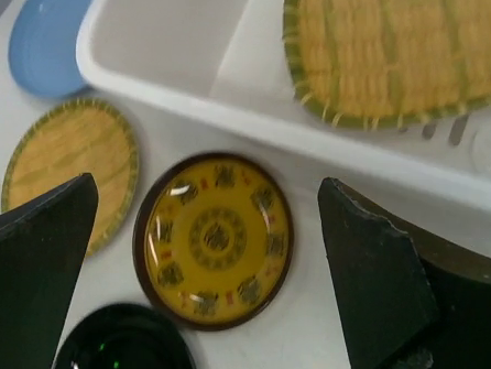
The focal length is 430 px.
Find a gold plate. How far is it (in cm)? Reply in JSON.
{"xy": [214, 230], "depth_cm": 38.1}
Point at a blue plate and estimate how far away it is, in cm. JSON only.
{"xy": [44, 32], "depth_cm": 55.4}
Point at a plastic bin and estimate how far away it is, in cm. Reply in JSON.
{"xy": [182, 28], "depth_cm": 35.6}
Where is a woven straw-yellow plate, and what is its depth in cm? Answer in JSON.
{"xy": [421, 19], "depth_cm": 32.0}
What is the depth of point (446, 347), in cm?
6.5
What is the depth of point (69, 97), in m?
0.512
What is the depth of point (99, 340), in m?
0.384
